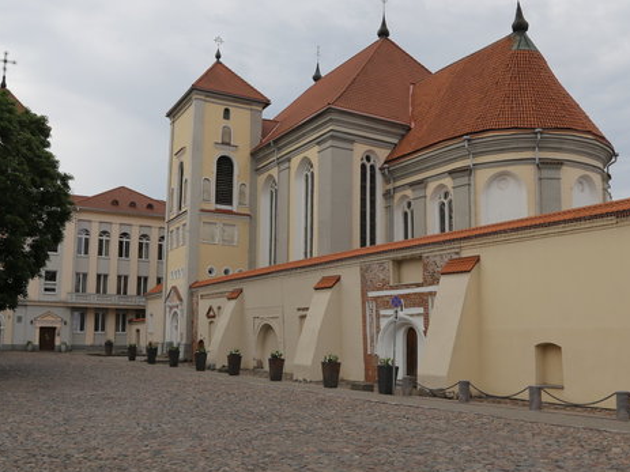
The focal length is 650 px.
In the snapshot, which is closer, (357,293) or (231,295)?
(357,293)

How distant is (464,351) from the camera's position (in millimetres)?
16695

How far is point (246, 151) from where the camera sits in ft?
133

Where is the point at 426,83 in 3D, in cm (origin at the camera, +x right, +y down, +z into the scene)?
(615, -838, 3604)

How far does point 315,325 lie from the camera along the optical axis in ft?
73.6

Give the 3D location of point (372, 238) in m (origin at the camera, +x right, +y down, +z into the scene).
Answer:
(2.87, 0.14, 32.73)

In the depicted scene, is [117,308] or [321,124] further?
[117,308]

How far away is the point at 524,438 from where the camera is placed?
10249 mm

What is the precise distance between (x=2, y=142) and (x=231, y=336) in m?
12.9

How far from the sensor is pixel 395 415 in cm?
1321

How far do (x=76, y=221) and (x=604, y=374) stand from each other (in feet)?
163

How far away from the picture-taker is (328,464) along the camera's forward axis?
323 inches

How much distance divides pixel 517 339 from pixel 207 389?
913 cm

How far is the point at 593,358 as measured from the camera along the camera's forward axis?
14.1 m

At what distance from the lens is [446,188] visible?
2897 centimetres

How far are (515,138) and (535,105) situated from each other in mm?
1970

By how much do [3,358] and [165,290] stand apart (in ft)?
33.3

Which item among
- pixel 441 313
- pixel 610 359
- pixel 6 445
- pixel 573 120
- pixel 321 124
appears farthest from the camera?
pixel 321 124

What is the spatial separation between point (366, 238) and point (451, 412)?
763 inches

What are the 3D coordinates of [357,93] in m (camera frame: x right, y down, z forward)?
(2.18, -7.36, 33.77)

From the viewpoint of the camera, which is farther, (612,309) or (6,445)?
(612,309)

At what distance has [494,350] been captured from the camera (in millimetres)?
16564

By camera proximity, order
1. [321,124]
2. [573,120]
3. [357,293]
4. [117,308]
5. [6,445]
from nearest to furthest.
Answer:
[6,445] < [357,293] < [573,120] < [321,124] < [117,308]
